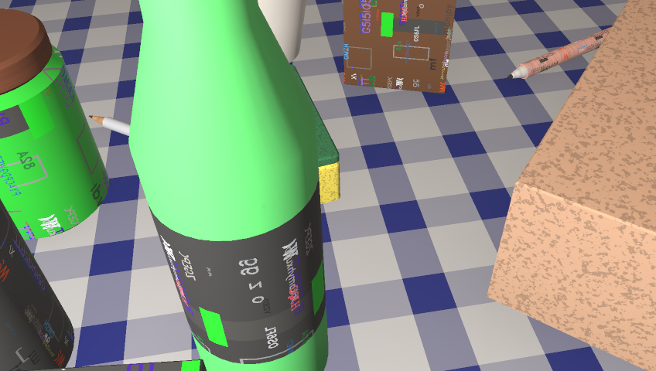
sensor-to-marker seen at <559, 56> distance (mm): 452
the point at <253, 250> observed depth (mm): 197
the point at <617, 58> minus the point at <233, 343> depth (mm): 84
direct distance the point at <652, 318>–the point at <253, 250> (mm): 176
